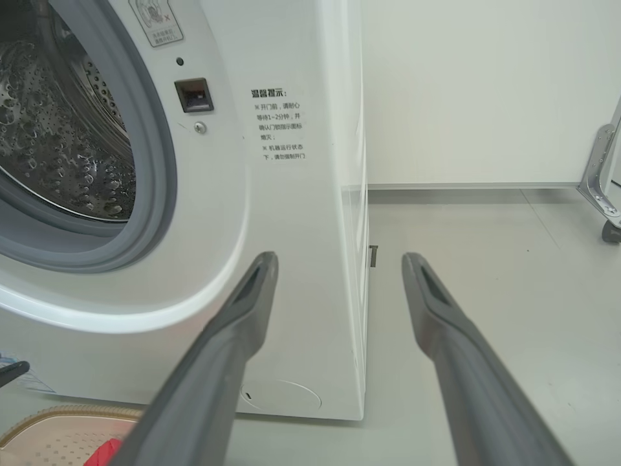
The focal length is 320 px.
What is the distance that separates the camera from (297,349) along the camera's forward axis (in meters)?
0.35

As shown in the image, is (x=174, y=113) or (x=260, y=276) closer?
(x=260, y=276)

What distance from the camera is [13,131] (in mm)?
477

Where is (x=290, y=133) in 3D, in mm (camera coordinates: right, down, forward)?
(-13, -66, 214)

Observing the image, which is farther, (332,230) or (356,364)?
(356,364)

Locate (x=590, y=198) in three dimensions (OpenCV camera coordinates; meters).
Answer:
(0.721, -0.092, 0.769)

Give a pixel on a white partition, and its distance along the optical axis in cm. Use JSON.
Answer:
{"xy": [482, 90], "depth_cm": 73.4}

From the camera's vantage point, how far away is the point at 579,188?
2.644ft

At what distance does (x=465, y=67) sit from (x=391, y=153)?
9.92 inches

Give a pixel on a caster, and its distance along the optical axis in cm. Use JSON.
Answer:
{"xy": [610, 230], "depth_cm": 68.7}

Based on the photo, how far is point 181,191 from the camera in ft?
0.91

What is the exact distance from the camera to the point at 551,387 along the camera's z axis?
1.485 feet

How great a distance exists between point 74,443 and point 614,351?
2.751 ft

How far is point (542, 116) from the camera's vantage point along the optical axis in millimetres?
735

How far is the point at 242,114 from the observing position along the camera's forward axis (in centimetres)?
21.1

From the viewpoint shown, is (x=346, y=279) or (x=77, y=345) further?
(x=77, y=345)

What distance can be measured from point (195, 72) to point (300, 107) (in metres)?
0.08

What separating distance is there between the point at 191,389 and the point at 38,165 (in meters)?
0.58

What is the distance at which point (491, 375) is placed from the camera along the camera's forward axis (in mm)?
62
